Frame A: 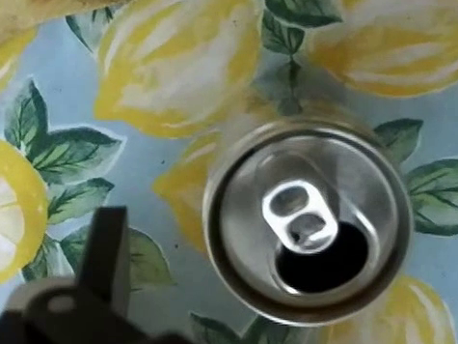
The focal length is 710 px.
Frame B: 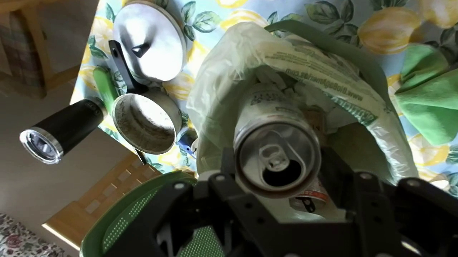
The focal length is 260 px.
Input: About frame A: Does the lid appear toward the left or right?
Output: Right.
